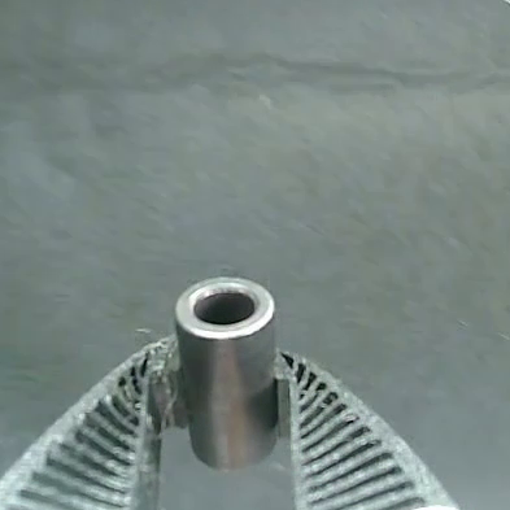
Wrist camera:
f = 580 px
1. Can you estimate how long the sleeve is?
It's 4.1 cm long.
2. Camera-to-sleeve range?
It's roughly 11.0 cm from the lens.
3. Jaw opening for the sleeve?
I'd put it at 2.0 cm.
